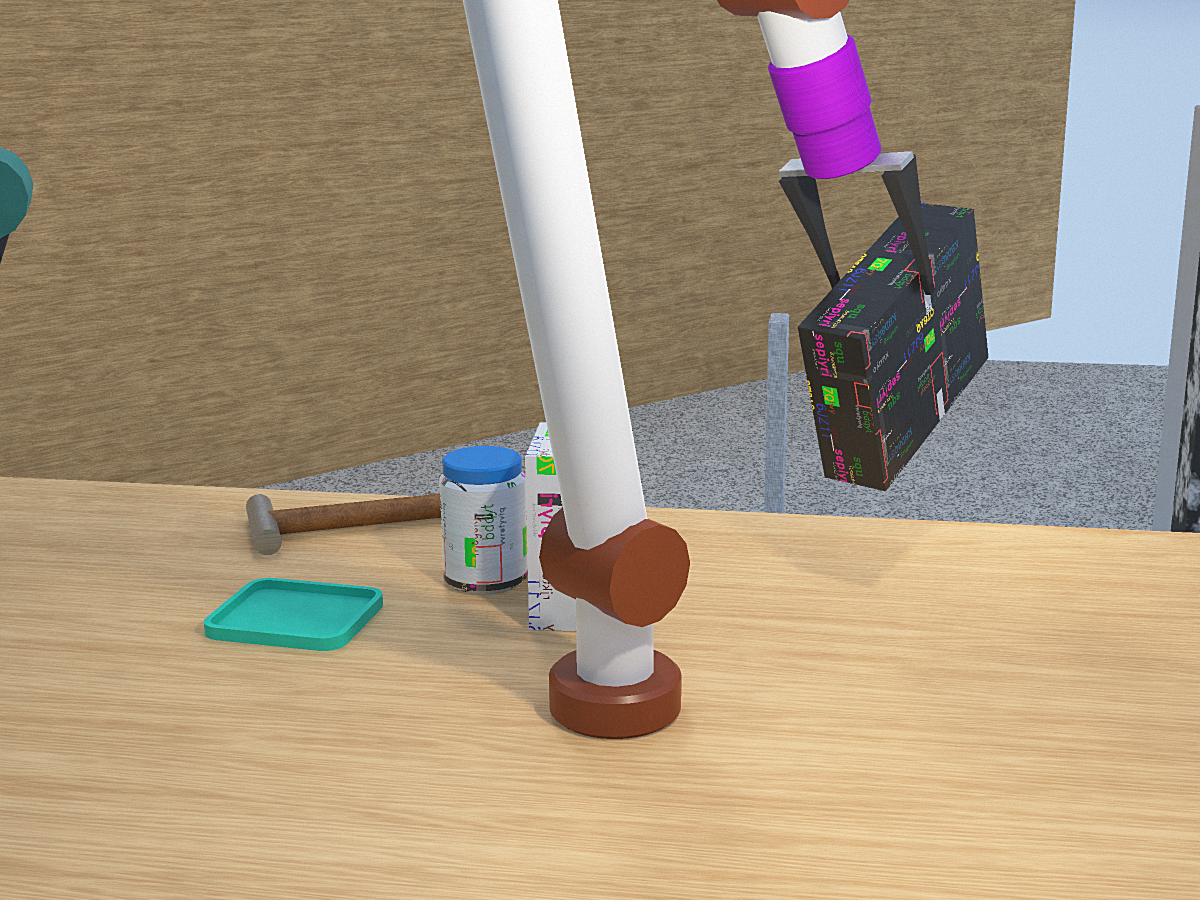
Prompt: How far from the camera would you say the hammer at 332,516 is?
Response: 1.63m

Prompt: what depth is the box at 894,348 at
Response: 1.30m

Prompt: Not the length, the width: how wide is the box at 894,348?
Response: 0.23m

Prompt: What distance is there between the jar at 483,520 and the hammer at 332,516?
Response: 0.25m

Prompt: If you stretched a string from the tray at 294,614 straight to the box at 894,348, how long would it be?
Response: 0.57m

